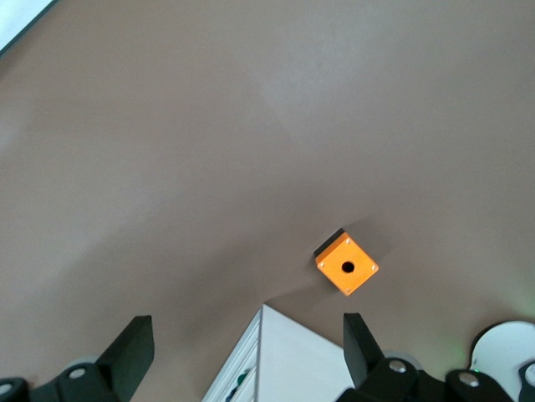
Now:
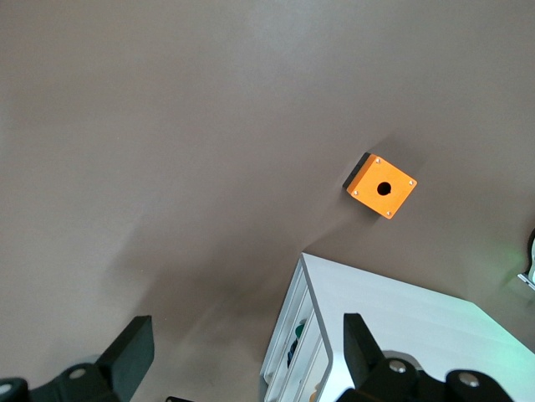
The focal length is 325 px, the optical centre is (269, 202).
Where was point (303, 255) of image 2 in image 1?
[264, 306]
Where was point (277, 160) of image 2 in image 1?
[259, 215]
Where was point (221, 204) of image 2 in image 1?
[199, 242]
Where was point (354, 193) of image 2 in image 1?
[320, 265]
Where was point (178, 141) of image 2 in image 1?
[174, 177]
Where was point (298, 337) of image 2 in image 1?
[238, 385]
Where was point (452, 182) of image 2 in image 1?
[413, 272]
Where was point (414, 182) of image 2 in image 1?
[376, 267]
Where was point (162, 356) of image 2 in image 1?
hidden
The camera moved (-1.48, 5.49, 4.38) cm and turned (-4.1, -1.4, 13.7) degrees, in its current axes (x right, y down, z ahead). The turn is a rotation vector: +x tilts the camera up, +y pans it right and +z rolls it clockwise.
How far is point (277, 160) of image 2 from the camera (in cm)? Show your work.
In image 1: (259, 215)
Lens distortion: small
With the camera's turn undone = (259, 215) rotated by (4.1, 1.4, -13.7) degrees = (267, 193)
Shift in y = 193 - 160 = 33 px
Pixels from centre = 193 - 202 = -9 px
Depth = (focal length * move down - pixels from centre * move ahead) / shift = (325 * 5.49 - (-9) * 4.38) / 33 = (1784.25 - (-39.42)) / 33 = 1823.67 / 33 = 55.3 cm
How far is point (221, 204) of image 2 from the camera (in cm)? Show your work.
In image 1: (199, 242)
Lens distortion: small
With the camera's turn undone = (199, 242) rotated by (4.1, 1.4, -13.7) degrees = (216, 233)
Shift in y = 233 - 204 = 29 px
Pixels from centre = 233 - 202 = 31 px
Depth = (focal length * move down - pixels from centre * move ahead) / shift = (325 * 5.49 - 31 * 4.38) / 29 = (1784.25 - 135.78) / 29 = 1648.47 / 29 = 56.8 cm
